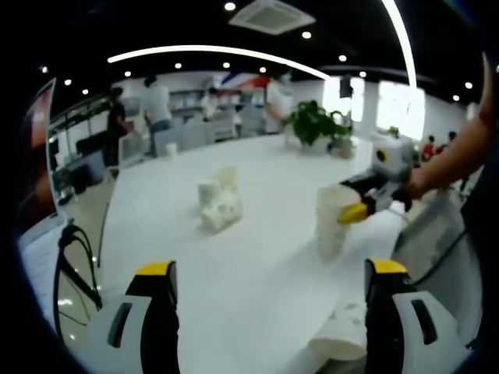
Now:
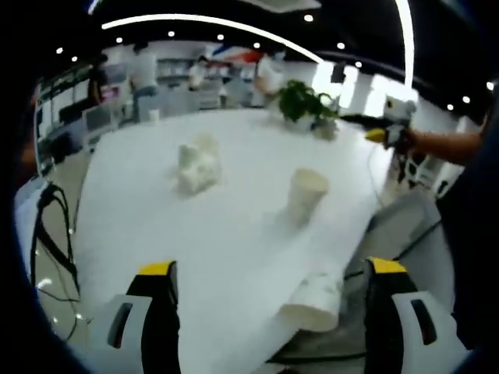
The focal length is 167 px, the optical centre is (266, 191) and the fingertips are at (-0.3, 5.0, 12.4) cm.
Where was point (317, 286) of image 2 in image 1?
[345, 318]
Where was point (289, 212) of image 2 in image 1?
[316, 243]
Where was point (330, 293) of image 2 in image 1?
[358, 324]
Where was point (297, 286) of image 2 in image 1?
[326, 319]
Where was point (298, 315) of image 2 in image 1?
[327, 348]
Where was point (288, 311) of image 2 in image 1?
[317, 345]
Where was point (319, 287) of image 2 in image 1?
[348, 319]
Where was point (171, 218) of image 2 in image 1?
[196, 257]
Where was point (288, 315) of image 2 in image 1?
[317, 348]
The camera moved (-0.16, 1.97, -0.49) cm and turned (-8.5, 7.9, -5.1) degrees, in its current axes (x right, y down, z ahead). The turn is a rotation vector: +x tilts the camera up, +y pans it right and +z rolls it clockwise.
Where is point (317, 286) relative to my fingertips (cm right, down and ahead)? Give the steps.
Match in image 1: (345, 318)
Lens distortion: too large to triangulate
Depth by eye ≈ 16.9 cm
Right of the camera ≈ 6.1 cm
Down from the camera ≈ 11.3 cm
From the fingertips = (right, down, depth) − fingertips = (6.1, 11.3, 16.9) − (-0.3, 5.0, 12.4) = (6.4, 6.3, 4.5) cm
Between the fingers? no
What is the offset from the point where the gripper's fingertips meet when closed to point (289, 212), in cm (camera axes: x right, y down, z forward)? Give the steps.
Match in image 1: (316, 243)
Lens distortion: small
With the camera's turn undone = (316, 243) rotated by (8.5, -7.9, 5.1) degrees = (287, 219)
Shift in y = 219 − 212 = 7 px, too small to triangulate
Depth by eye ≈ 33.7 cm
Right of the camera = (x − centre x) × depth ÷ focal length = (289 − 266) × 33.7 ÷ 167 = 4.6 cm
Down from the camera = (y − centre y) × depth ÷ focal length = (212 − 191) × 33.7 ÷ 167 = 4.2 cm
From the fingertips = (right, down, depth) − fingertips = (4.6, 4.2, 33.7) − (-0.3, 5.0, 12.4) = (4.9, -0.8, 21.3) cm
Between the fingers? no
